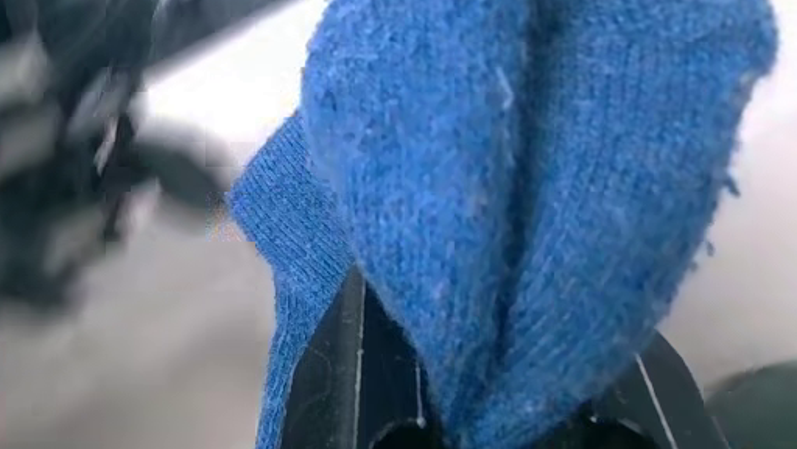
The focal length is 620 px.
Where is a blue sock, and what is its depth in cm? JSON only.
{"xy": [540, 50], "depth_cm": 6.4}
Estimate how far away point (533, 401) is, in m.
0.06
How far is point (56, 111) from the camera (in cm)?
18.7
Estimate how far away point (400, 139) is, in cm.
6.2
